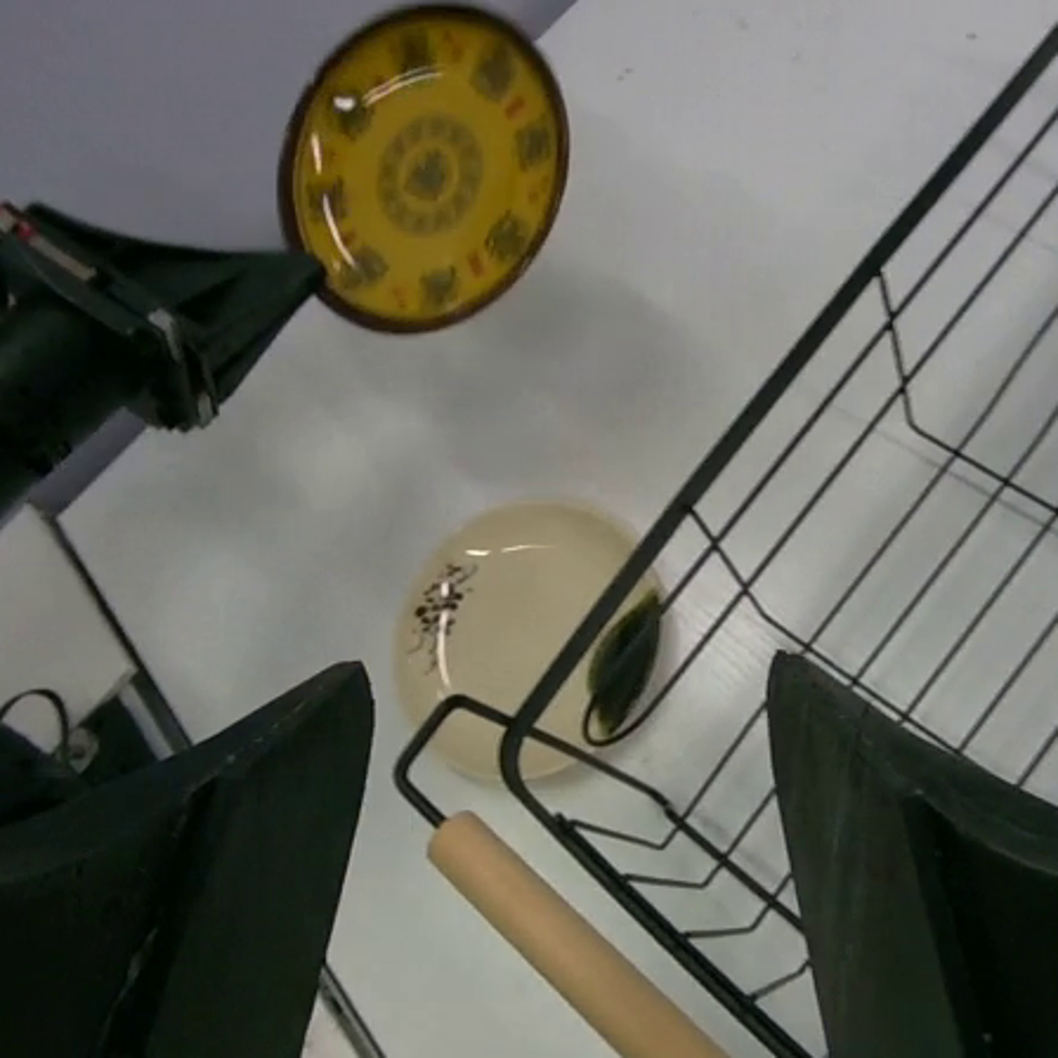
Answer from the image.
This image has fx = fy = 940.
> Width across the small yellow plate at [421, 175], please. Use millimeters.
138
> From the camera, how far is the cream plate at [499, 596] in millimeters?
513
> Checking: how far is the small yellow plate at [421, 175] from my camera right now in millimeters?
431
